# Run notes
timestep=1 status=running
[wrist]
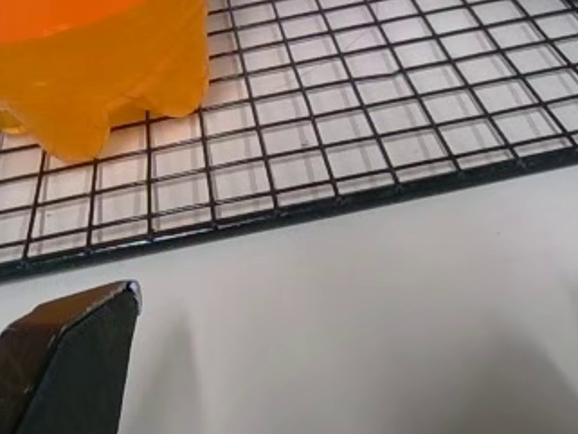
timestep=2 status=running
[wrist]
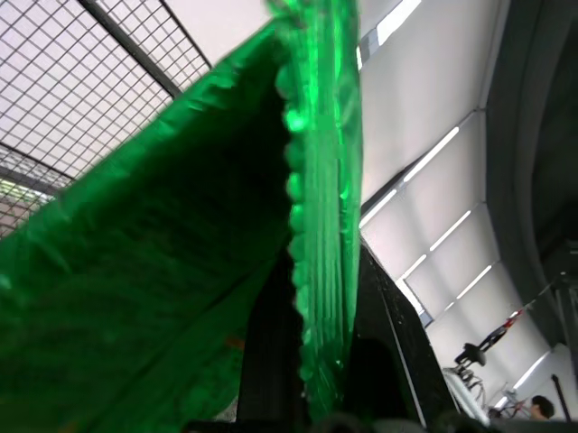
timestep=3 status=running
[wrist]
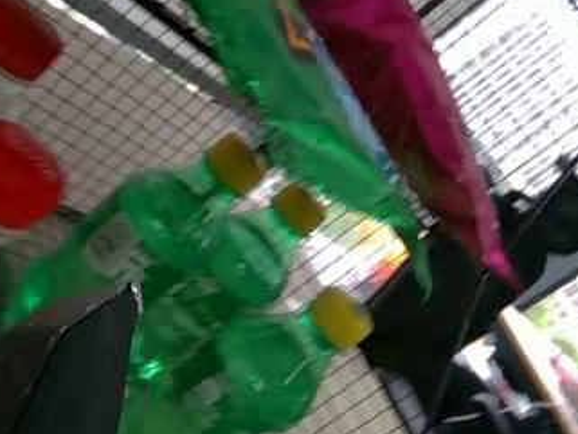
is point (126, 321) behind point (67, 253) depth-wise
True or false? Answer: False.
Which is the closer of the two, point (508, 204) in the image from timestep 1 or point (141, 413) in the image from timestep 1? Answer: Point (141, 413) in the image from timestep 1.
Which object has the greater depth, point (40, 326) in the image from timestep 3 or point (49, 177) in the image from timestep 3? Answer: Point (49, 177) in the image from timestep 3.
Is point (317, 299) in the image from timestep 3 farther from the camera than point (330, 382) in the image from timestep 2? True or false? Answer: True.
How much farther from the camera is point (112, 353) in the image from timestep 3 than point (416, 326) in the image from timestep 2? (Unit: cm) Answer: 2.3 cm.
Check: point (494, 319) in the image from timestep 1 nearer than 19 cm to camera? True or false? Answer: True.
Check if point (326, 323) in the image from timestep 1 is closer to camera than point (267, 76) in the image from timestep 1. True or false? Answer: True.
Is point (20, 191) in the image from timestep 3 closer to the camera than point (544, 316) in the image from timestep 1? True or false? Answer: False.
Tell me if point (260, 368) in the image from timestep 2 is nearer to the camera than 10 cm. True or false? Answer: True.
